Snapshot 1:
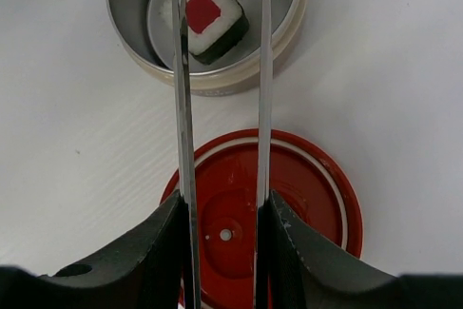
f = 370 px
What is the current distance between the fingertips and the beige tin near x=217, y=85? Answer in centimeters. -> About 7.8cm.
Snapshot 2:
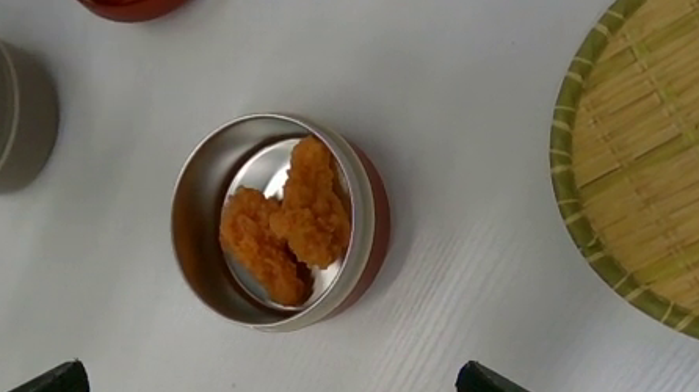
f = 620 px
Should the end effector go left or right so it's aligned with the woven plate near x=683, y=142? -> Right.
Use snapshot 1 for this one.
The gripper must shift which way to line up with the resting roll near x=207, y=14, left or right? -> Left.
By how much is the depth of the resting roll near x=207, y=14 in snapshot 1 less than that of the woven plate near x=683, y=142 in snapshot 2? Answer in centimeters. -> 4.6cm.
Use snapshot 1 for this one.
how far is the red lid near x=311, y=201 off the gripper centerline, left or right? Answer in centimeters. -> Right: 4.9cm.
